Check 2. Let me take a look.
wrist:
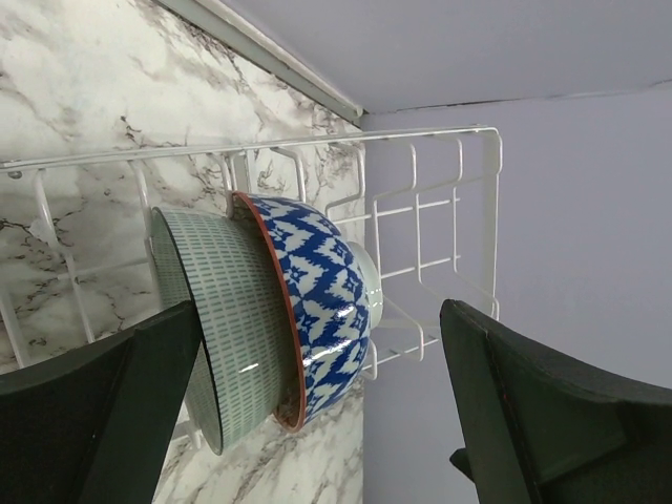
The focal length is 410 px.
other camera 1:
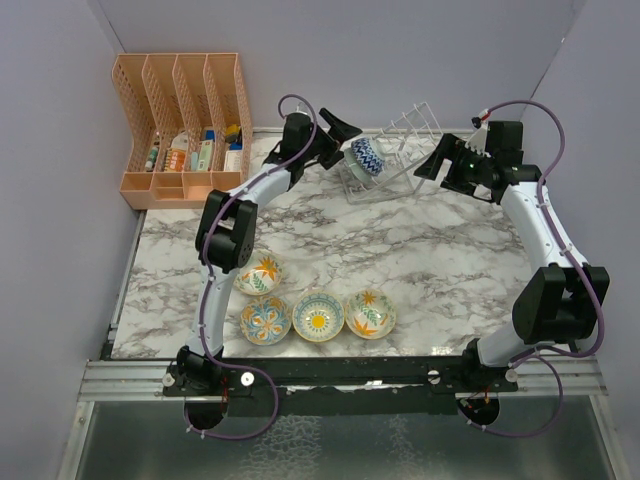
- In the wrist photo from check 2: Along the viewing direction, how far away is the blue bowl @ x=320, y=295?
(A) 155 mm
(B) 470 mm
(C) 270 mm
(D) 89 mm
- A
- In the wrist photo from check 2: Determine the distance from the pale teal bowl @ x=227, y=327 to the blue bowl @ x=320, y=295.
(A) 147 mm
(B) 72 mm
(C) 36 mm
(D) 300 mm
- C
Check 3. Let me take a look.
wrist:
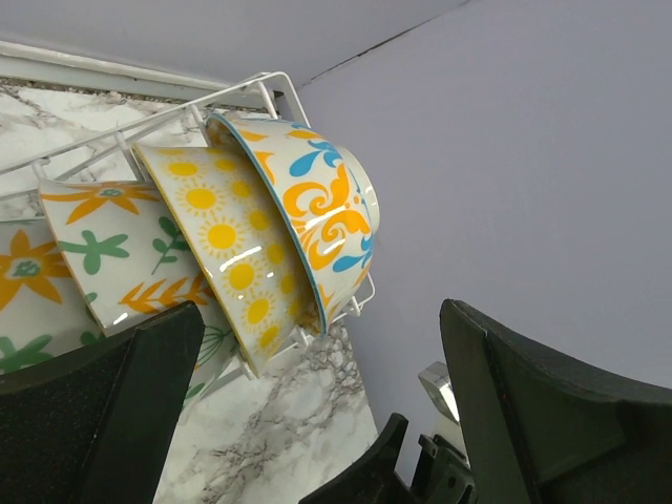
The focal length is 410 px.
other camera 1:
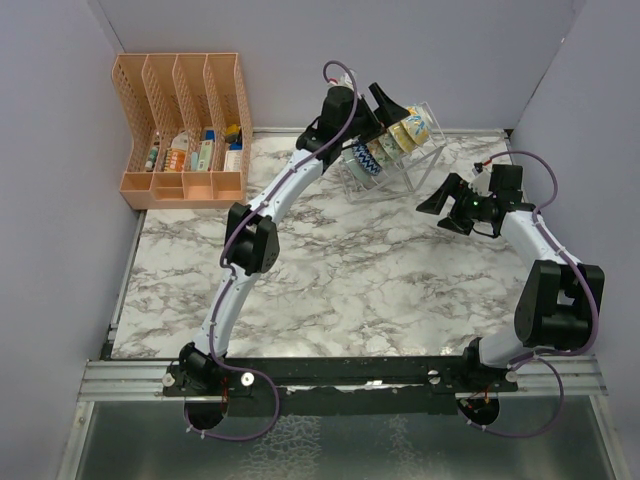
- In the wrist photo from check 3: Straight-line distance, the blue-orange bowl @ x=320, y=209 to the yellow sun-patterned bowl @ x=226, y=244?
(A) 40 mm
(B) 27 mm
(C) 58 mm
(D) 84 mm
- A
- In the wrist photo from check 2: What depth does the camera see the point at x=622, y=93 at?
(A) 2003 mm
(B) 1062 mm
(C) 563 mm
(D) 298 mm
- C
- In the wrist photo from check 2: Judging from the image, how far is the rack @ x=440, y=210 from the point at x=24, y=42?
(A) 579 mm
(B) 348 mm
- A
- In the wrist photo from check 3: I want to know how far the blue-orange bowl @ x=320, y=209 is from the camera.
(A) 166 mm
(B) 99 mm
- A
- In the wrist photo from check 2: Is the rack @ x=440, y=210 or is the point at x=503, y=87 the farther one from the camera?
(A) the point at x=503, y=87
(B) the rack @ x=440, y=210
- B
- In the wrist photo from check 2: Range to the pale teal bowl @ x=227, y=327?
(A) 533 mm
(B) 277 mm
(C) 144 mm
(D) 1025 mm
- C
